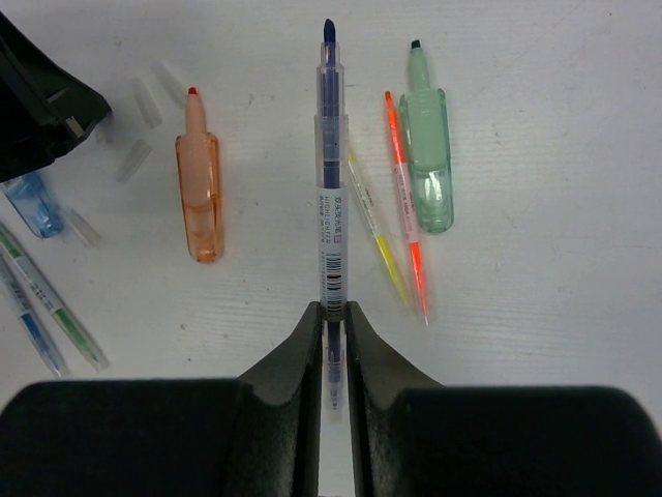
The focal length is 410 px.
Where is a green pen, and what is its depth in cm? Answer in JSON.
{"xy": [424, 116], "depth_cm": 23.7}
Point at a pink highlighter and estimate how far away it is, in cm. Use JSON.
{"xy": [197, 147], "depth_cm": 25.9}
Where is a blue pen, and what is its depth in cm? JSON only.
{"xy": [39, 337], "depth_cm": 29.4}
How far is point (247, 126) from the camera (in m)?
0.265
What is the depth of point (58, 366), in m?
0.295
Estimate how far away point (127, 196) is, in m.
0.281
